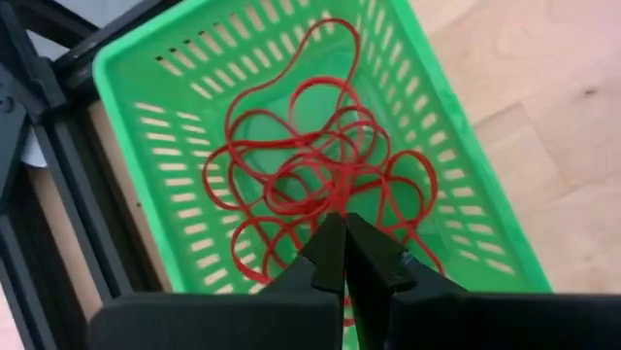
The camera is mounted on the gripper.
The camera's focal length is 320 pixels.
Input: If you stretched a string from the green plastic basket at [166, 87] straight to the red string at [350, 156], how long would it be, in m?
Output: 0.089
